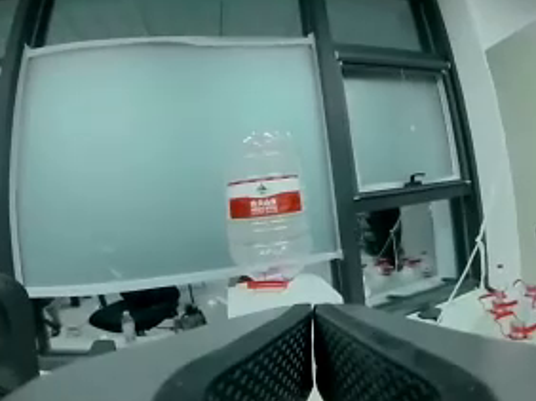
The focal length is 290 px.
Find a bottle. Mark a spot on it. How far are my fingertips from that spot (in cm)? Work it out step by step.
Where the fingertips would meet: at (326, 297), depth ≈ 11.0 cm
Bottle: at (268, 223), depth ≈ 71.4 cm
Ahead = object depth − fingertip depth = 71.4 − 11.0 = 60.4 cm
Right of the fingertips ≈ -10.5 cm
Down from the fingertips ≈ 9.3 cm
Straight-line distance = √(ahead² + right² + down²) = √(60.4² + (-10.5)² + 9.3²) = 62.0 cm
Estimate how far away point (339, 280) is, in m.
1.409
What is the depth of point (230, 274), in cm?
125.7
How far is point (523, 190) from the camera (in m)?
1.320
